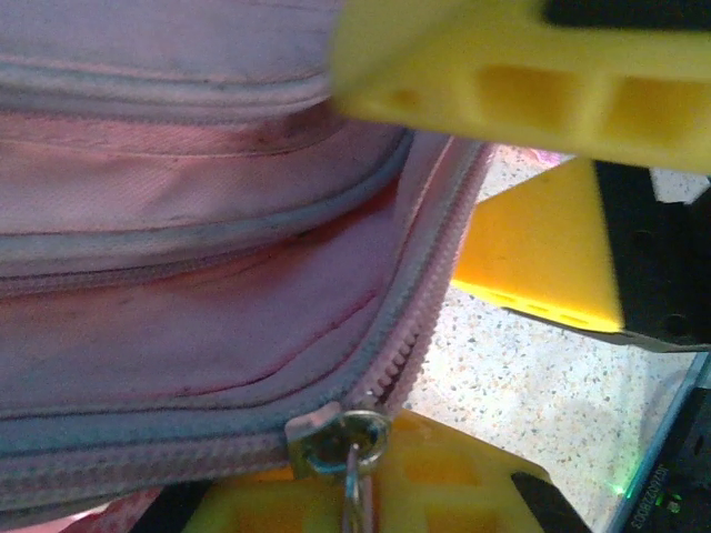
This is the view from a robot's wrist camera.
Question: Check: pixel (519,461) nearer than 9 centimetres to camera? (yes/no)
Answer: yes

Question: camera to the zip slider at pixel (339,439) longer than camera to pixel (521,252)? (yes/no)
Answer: no

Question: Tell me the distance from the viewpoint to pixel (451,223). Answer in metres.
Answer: 0.100 metres

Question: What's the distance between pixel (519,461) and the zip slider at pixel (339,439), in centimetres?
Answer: 2.8 centimetres

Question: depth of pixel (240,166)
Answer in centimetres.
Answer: 12.3 centimetres

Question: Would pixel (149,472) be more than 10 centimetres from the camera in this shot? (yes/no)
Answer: no

